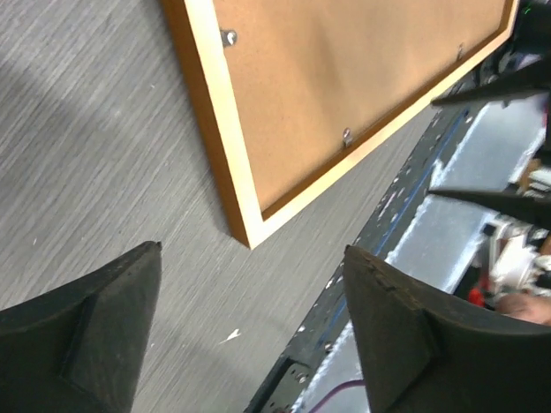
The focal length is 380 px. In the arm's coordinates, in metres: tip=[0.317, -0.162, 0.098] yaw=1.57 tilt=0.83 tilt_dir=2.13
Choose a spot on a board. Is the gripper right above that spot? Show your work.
Board: pixel (315, 64)
Going straight down, the gripper lands at: (144, 183)
Gap right in the picture: about 0.128 m
Gap up in the picture: about 0.051 m
Picture right, in the arm's axes = (cos(yaw), sin(yaw)) = (cos(1.57), sin(1.57)) = (0.001, 1.000)
Picture up, in the arm's axes = (-sin(yaw), cos(yaw)) = (-1.000, 0.001)
Move = gap right * picture right + gap up * picture up = 0.128 * (0.001, 1.000) + 0.051 * (-1.000, 0.001) = (-0.051, 0.128) m
New position = tip + move = (0.317, -0.162) + (-0.051, 0.128) = (0.266, -0.034) m
Distance to move = sqrt((-0.051)^2 + 0.128^2) = 0.138 m
Lined up (within 0.02 m)? 0.138 >= 0.02, so no
